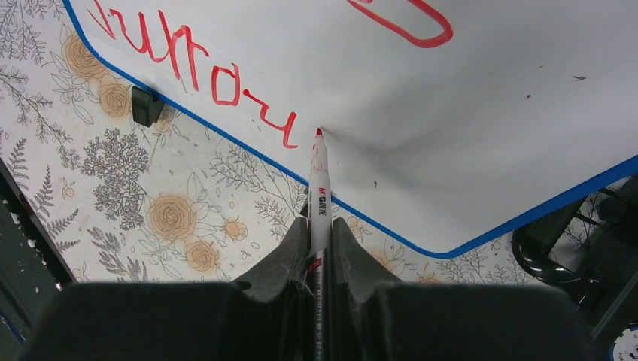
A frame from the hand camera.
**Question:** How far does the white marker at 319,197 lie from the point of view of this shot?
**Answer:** 5.4 inches

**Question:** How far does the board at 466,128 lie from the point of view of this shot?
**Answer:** 5.6 inches

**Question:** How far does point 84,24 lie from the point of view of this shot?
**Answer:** 8.5 inches

